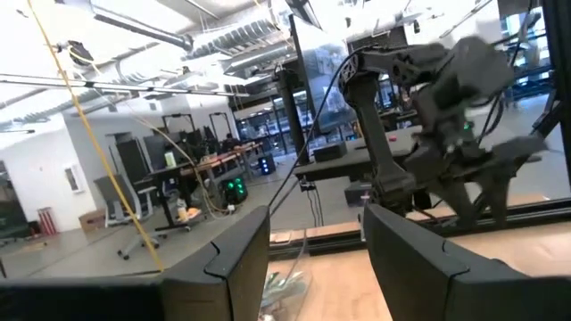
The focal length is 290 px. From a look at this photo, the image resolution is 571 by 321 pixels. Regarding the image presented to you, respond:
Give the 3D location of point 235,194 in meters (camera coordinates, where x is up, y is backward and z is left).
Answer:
(-0.527, -4.880, 0.888)

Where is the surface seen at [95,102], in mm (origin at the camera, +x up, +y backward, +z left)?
(1087, -5136, 3456)

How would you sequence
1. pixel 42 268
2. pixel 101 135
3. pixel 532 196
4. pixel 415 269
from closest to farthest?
pixel 415 269, pixel 532 196, pixel 42 268, pixel 101 135

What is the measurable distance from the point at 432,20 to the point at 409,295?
5.865m

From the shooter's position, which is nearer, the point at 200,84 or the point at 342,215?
the point at 342,215

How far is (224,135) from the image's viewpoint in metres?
5.642

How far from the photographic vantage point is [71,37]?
362.5cm

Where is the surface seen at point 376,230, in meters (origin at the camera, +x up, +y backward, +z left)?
(-0.021, -0.093, -0.029)

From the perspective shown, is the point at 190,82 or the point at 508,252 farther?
the point at 190,82

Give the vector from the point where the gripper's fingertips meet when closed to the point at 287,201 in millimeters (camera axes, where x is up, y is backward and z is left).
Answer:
(-539, -4201, 12)

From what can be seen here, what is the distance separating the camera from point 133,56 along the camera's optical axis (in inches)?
173.24

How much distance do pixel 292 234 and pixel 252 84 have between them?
5.247 meters

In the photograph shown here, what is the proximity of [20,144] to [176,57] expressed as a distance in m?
3.463

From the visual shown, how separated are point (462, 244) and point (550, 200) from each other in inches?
9.79

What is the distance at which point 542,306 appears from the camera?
39 millimetres

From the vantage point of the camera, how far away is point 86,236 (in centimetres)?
499.4

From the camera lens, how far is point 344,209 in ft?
10.646

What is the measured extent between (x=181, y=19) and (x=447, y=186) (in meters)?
4.478

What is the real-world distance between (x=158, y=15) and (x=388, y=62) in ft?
13.863

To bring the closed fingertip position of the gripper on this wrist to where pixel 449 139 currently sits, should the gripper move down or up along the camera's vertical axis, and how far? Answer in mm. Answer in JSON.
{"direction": "up", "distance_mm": 50}

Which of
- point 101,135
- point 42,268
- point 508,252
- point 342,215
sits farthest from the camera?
point 101,135

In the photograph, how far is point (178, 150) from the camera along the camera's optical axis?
424.1cm

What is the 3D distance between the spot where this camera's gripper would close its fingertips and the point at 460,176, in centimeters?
38.0

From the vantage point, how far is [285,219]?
353.5cm

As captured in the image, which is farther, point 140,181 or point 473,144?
point 140,181

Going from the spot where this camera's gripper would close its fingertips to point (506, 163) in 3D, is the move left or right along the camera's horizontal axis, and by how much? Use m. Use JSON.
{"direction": "right", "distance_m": 0.251}

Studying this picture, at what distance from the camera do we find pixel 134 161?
3.968m
